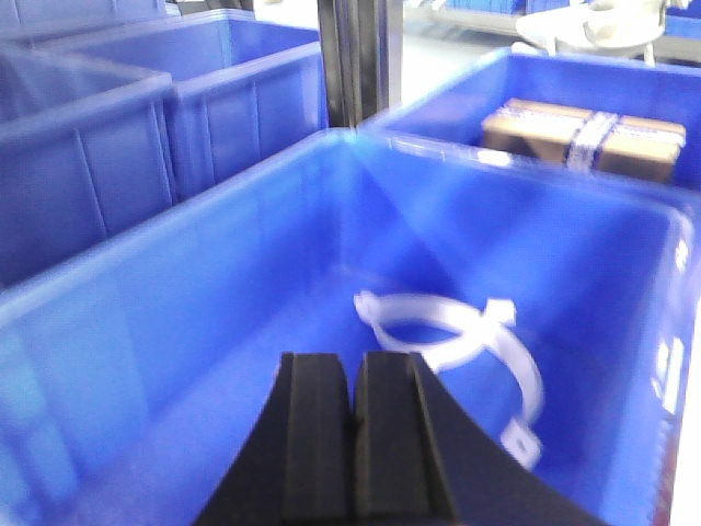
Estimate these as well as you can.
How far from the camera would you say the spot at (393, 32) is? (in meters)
0.77 meters
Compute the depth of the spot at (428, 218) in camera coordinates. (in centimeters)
53 centimeters
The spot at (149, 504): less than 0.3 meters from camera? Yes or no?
no
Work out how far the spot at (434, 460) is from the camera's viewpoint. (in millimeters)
78 millimeters
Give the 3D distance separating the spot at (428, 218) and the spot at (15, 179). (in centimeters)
39 centimeters
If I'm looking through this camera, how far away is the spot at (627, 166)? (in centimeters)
70 centimeters
